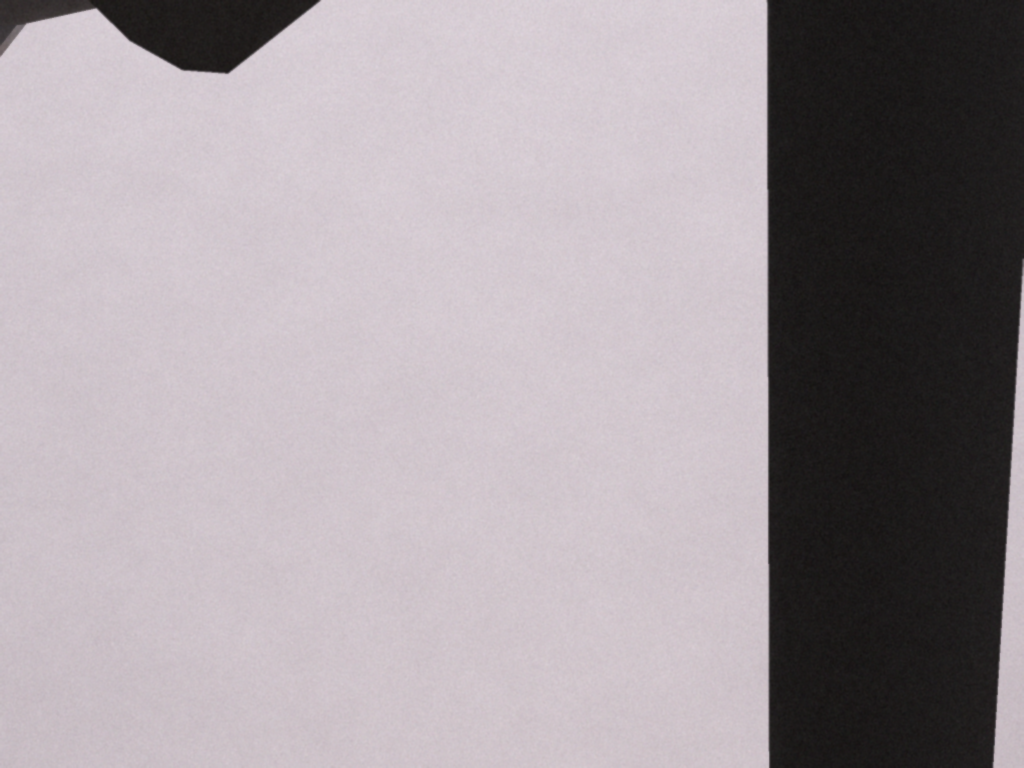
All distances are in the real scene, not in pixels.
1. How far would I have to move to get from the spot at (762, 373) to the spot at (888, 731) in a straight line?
They're about 141.3 centimetres apart.
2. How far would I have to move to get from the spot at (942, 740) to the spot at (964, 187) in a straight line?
They're about 19.2 centimetres apart.
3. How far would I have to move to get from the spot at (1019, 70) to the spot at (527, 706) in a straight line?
They're about 140.3 centimetres apart.
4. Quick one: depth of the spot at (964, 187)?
It's about 89.7 centimetres away.
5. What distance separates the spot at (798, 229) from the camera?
Somewhere near 91.9 centimetres.
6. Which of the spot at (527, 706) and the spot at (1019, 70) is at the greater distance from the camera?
The more distant is the spot at (527, 706).
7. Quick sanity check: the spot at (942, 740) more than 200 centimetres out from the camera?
nope
